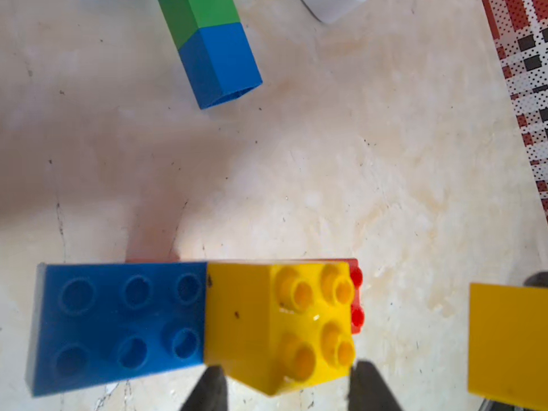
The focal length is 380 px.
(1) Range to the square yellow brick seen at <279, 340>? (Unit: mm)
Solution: Looks like 102mm.
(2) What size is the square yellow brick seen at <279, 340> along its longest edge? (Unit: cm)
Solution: Approximately 4.6cm.
